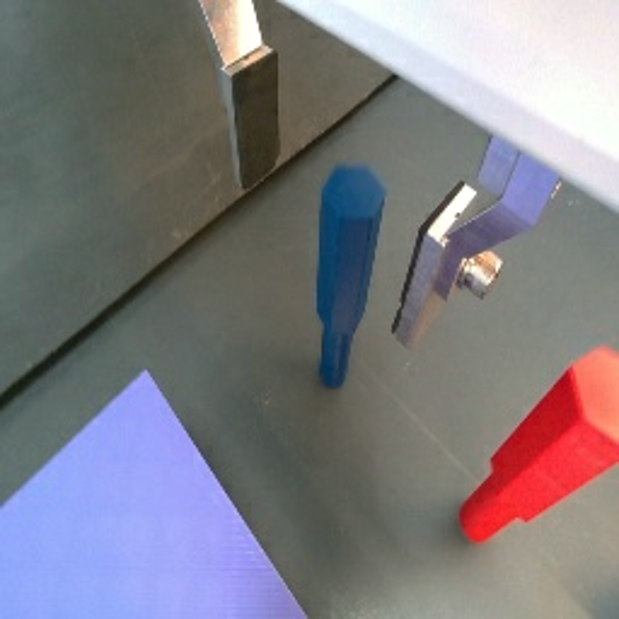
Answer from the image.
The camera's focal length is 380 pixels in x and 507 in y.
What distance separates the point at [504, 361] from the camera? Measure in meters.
0.218 m
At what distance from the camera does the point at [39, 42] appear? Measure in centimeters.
19.9 cm
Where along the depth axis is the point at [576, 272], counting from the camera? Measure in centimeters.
24.8 cm
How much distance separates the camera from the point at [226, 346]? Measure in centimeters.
22.2 cm
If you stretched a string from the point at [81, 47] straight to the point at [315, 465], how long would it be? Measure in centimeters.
21.4 cm
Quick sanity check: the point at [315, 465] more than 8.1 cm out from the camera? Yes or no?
yes
